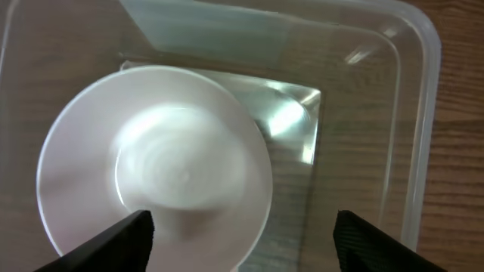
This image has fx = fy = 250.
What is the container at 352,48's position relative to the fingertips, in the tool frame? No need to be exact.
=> 86 mm to the right, 54 mm up and 129 mm forward from the fingertips.
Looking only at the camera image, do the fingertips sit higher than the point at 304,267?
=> Yes.
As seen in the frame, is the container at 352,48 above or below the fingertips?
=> In the frame, the container at 352,48 is above the fingertips.
